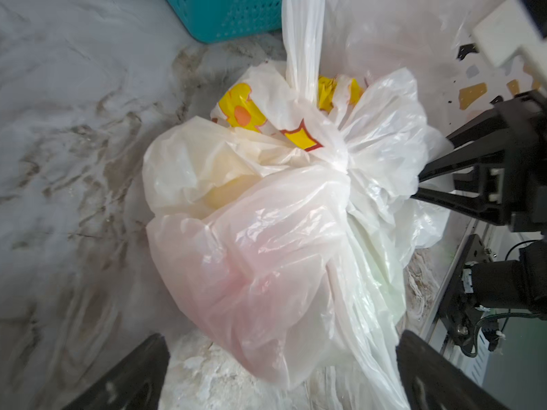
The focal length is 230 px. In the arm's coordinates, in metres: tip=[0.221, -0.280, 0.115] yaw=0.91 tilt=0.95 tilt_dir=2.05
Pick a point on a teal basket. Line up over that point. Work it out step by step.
Teal basket: pixel (216, 20)
Spot straight below the gripper: (259, 337)
Offset right in the picture ≈ -0.037 m
Offset up in the picture ≈ 0.235 m
Picture right, in the arm's axes = (cos(yaw), sin(yaw)) = (cos(0.91), sin(0.91)) = (0.614, 0.790)
Picture up, in the arm's axes = (-sin(yaw), cos(yaw)) = (-0.790, 0.614)
Move = offset right × picture right + offset up × picture up = -0.037 × (0.614, 0.790) + 0.235 × (-0.790, 0.614) = (-0.208, 0.115) m
Target = tip + move = (0.221, -0.280) + (-0.208, 0.115) = (0.013, -0.165) m
Length of the move = √((-0.208)² + 0.115²) = 0.238 m
Lined up already (within 0.02 m)? 0.238 ≥ 0.02, so no
